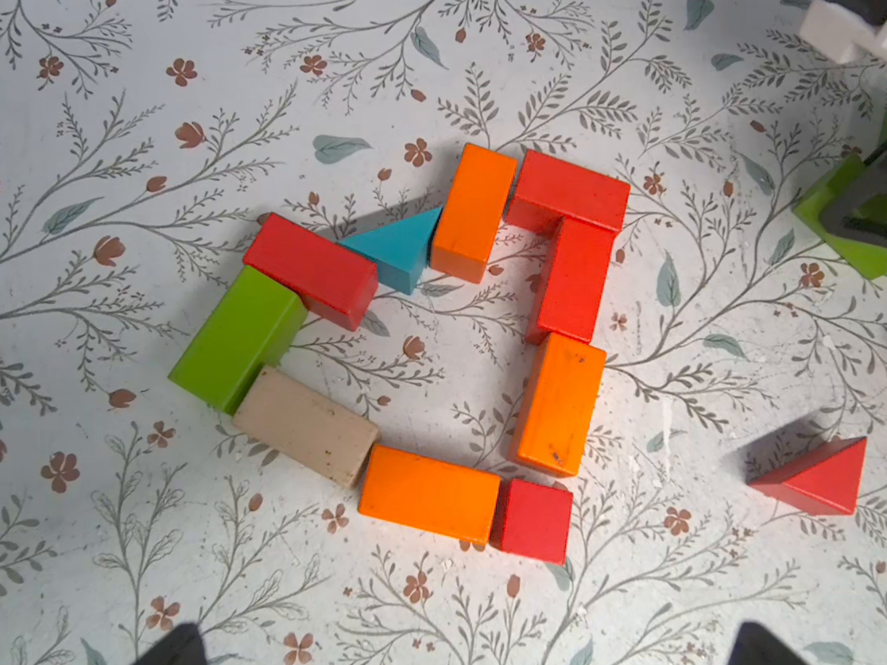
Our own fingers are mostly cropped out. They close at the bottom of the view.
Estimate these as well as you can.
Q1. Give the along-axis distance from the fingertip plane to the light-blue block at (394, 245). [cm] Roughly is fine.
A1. 20 cm

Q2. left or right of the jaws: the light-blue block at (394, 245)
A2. left

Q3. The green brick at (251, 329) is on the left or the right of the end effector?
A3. left

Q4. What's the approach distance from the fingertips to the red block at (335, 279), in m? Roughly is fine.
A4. 0.18 m

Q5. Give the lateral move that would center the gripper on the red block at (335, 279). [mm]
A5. 62 mm left

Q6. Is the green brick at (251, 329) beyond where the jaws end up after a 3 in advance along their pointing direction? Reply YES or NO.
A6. YES

